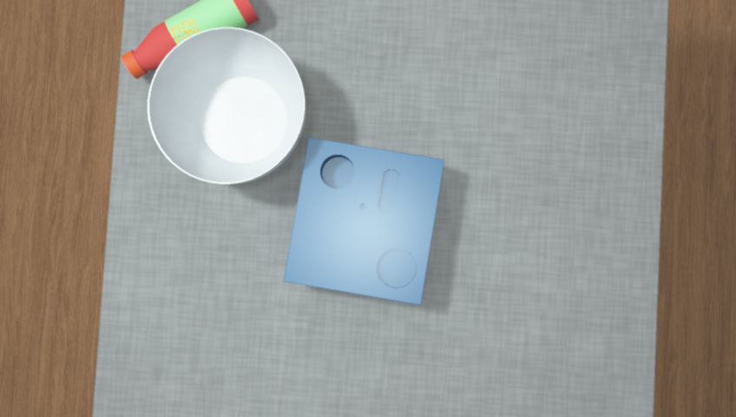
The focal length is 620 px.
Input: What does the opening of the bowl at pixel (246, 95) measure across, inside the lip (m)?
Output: 0.161
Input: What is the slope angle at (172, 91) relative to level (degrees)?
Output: 71
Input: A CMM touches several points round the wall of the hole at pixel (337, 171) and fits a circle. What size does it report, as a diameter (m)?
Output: 0.037
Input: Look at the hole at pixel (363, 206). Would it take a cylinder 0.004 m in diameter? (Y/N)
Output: Y
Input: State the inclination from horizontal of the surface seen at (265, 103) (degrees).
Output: 0
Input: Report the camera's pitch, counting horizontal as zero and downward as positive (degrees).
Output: 87
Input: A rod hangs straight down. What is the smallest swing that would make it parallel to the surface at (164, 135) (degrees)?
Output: 11
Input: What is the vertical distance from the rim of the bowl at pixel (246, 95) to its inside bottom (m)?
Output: 0.080
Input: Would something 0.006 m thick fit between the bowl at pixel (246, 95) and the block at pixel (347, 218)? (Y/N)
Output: Y
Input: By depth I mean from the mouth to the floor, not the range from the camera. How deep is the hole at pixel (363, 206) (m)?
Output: 0.004
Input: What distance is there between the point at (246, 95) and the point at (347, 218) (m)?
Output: 0.193
